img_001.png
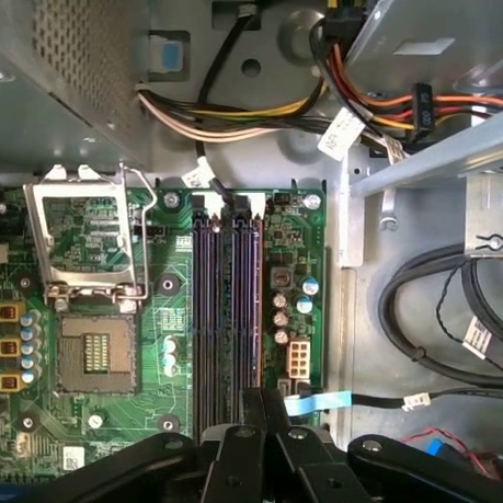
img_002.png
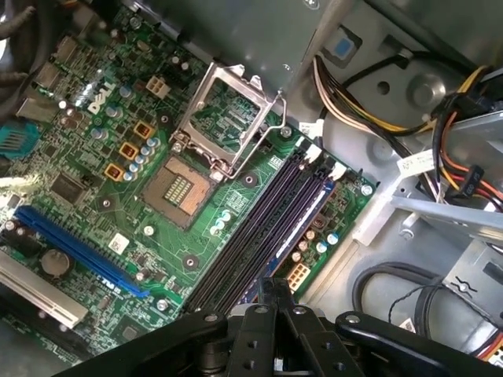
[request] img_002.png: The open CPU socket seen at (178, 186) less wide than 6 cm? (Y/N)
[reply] Y
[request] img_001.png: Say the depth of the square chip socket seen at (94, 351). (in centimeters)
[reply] Around 22.6 cm
